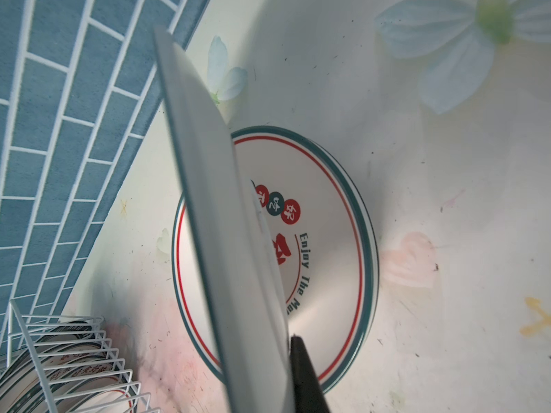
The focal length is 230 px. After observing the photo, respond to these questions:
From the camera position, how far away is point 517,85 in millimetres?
127

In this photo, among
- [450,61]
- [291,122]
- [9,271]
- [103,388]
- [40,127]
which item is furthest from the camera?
[9,271]

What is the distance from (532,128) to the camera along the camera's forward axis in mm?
122

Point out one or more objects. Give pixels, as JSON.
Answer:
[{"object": "held plate", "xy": [222, 232]}]

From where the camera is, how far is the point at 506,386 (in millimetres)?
121

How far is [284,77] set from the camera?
0.712ft

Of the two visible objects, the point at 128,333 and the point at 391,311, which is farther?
the point at 128,333

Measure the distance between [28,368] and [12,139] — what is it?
27.4 centimetres

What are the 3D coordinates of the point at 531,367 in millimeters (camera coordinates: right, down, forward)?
(134, 79, 116)

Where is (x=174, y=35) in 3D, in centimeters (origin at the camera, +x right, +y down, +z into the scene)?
(-13.6, -21.3, 32.3)

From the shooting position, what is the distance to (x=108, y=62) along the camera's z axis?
0.308 m

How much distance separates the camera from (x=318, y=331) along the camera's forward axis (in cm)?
14.6

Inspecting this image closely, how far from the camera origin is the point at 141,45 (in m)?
0.314

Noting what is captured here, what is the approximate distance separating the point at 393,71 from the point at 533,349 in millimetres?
172

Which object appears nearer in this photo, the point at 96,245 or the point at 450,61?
the point at 450,61

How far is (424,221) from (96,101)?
16.31 inches

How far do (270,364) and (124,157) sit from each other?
0.451 meters

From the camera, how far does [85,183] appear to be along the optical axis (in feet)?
1.342
